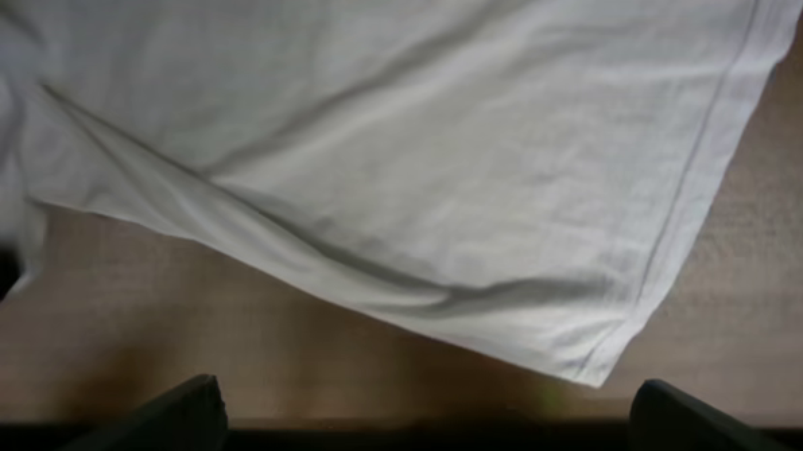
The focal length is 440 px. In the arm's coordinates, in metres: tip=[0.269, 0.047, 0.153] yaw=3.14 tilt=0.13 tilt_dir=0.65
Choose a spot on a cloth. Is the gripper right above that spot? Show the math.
Cloth: at (450, 158)
Spot straight below the gripper: (460, 157)
Error right in the image ~ -0.005 m
Error up in the image ~ -0.001 m
Image right, in the arm's axes = (cos(yaw), sin(yaw)) = (cos(3.14), sin(3.14)) = (-1.000, 0.002)
Image up, in the arm's axes = (-sin(yaw), cos(yaw)) = (-0.002, -1.000)
Move = error right * image right + error up * image up = -0.005 * (-1.000, 0.002) + (-0.001) * (-0.002, -1.000) = (0.005, 0.001) m
Target = tip + move = (0.269, 0.047) + (0.005, 0.001) = (0.274, 0.048) m
Distance to move = sqrt(0.005**2 + 0.001**2) = 0.005 m
Lined up (within 0.02 m)? 0.005 < 0.02, so yes
